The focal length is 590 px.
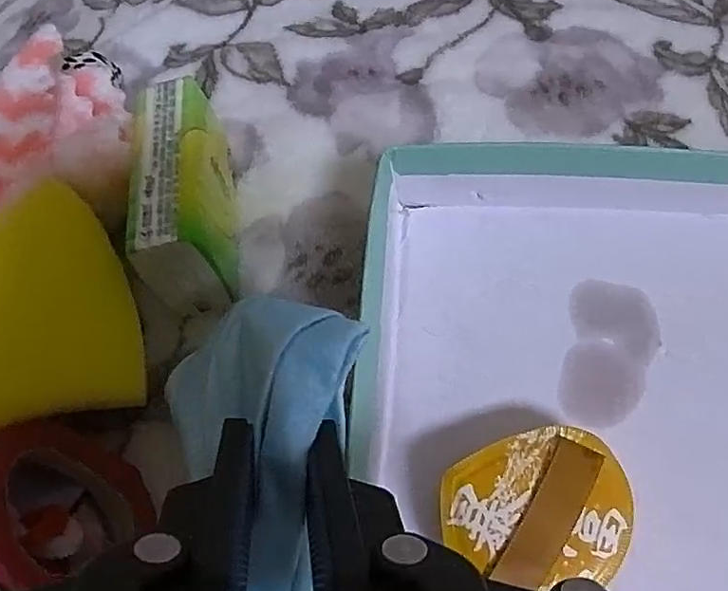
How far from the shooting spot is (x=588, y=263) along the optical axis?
0.568 feet

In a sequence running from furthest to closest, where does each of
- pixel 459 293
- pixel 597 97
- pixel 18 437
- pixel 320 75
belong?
pixel 320 75 → pixel 597 97 → pixel 459 293 → pixel 18 437

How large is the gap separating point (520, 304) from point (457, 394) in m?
0.033

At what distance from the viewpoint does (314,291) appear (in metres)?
0.185

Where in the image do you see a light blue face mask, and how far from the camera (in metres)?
(271, 364), 0.108 metres

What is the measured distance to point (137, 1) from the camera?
0.267 m

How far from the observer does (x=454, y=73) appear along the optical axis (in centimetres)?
21.3

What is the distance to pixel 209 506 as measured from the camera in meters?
0.080

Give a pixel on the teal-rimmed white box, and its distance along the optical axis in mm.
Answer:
[689,175], 160 mm

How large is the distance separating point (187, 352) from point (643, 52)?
8.34 inches

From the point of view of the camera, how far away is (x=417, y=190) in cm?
18.0

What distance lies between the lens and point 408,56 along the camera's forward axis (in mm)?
220

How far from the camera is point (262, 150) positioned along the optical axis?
211 millimetres

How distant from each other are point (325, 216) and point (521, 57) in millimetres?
103

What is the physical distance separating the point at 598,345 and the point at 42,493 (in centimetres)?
16.6

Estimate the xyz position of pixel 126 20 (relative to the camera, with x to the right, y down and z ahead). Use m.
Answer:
(-0.120, -0.145, 0.261)

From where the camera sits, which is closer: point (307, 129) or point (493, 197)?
point (493, 197)

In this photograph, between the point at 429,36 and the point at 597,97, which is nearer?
the point at 597,97

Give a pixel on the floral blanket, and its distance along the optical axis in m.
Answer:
(452, 13), 0.225 m

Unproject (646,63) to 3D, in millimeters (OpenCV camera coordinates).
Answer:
(119, -92, 205)

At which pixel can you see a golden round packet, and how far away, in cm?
(537, 507), 13.2 cm
